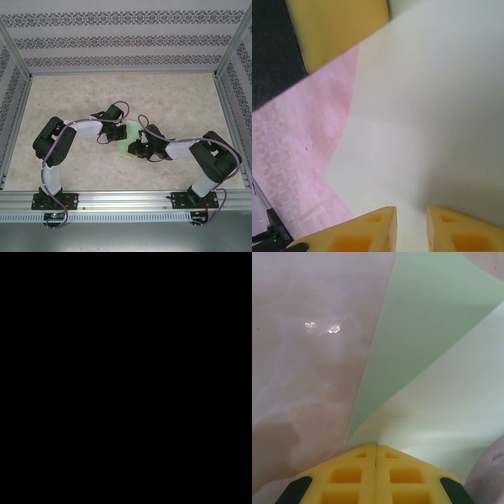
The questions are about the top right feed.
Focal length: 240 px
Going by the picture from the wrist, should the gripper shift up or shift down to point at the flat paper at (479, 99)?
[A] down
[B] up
[B]
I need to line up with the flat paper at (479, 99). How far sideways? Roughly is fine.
19 millimetres to the right
